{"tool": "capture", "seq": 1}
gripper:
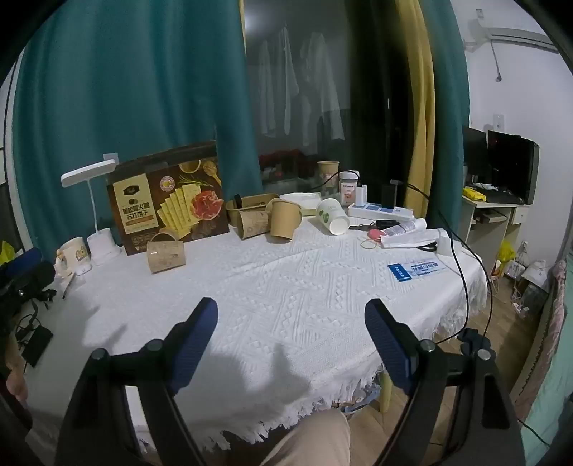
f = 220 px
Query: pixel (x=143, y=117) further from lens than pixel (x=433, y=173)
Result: No
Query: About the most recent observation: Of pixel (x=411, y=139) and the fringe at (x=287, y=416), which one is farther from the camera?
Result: Pixel (x=411, y=139)
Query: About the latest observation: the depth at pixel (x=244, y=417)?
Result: ~0.184 metres
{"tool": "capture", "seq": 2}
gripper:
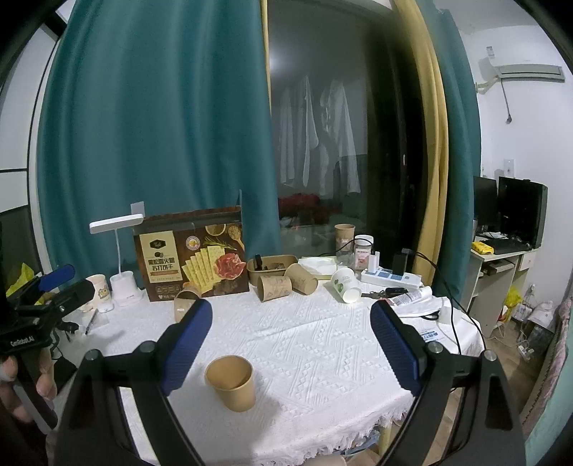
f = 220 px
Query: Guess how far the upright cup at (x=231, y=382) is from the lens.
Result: ~0.297 metres
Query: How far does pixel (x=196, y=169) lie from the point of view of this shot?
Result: ~0.642 metres
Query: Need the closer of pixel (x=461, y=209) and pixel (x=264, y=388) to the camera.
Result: Pixel (x=264, y=388)
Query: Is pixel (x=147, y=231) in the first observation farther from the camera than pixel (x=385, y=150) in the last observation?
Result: No
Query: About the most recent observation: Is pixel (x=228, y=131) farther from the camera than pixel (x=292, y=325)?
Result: Yes
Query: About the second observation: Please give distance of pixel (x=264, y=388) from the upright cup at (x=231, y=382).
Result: ~0.059 metres
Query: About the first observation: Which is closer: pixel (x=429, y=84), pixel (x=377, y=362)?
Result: Pixel (x=377, y=362)
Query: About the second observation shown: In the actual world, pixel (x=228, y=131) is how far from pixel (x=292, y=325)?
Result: ~0.580 metres
